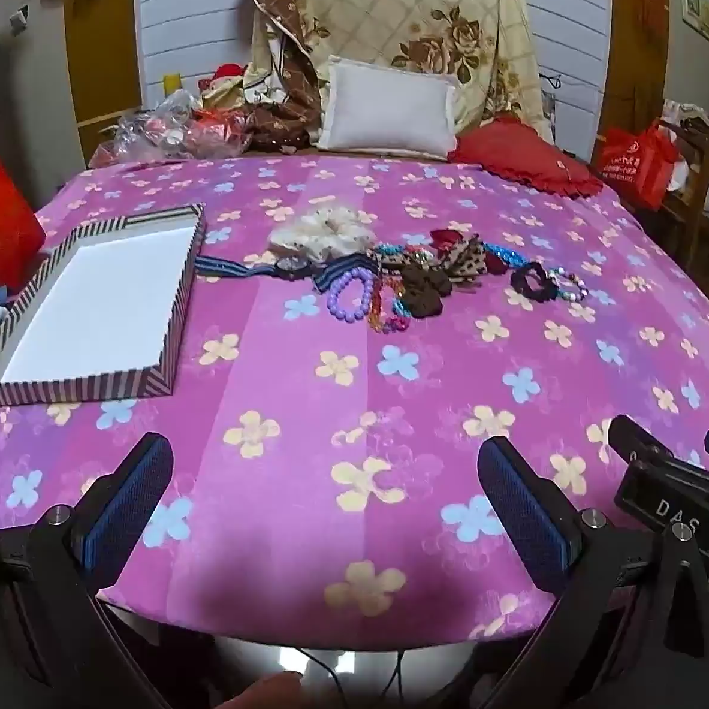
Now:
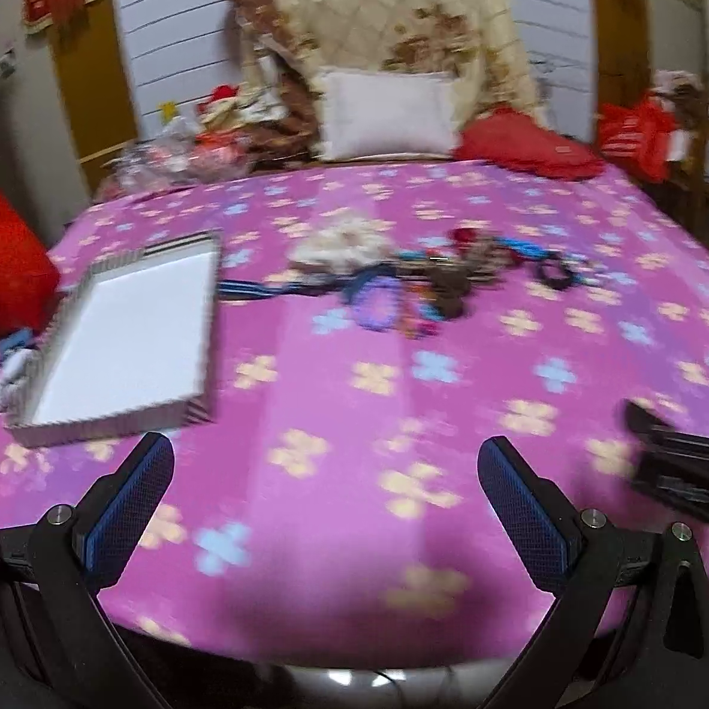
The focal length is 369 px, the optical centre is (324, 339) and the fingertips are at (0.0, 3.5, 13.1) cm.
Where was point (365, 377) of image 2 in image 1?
[329, 366]
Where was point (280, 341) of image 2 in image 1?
[248, 322]
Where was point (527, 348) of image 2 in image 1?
[497, 355]
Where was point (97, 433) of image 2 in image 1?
[59, 396]
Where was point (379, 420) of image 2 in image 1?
[337, 410]
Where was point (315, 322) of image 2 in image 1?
[286, 306]
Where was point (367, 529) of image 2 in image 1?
[312, 517]
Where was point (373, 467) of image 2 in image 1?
[326, 457]
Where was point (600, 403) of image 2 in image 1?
[566, 418]
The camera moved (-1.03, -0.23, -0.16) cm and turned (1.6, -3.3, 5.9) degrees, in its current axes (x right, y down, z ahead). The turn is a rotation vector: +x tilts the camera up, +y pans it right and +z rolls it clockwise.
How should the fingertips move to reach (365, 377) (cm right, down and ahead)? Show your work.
In image 1: (329, 366)
Lens distortion: too large to triangulate
Depth ≈ 31.2 cm
Right of the camera = (x - centre x) · depth / focal length = (365 - 324) · 31.2 / 369 = 3.5 cm
Down from the camera = (y - centre y) · depth / focal length = (377 - 339) · 31.2 / 369 = 3.2 cm
From the fingertips = (right, down, depth) - fingertips = (3.5, 3.2, 31.2) - (0.0, 3.5, 13.1) = (3.5, -0.3, 18.1) cm
Between the fingers? no
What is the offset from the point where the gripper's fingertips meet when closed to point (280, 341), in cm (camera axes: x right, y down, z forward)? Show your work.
In image 1: (248, 322)
Lens distortion: too large to triangulate
Depth ≈ 35.9 cm
Right of the camera = (x - centre x) · depth / focal length = (280 - 324) · 35.9 / 369 = -4.3 cm
Down from the camera = (y - centre y) · depth / focal length = (341 - 339) · 35.9 / 369 = 0.2 cm
From the fingertips = (right, down, depth) - fingertips = (-4.3, 0.2, 35.9) - (0.0, 3.5, 13.1) = (-4.3, -3.3, 22.8) cm
Between the fingers? no
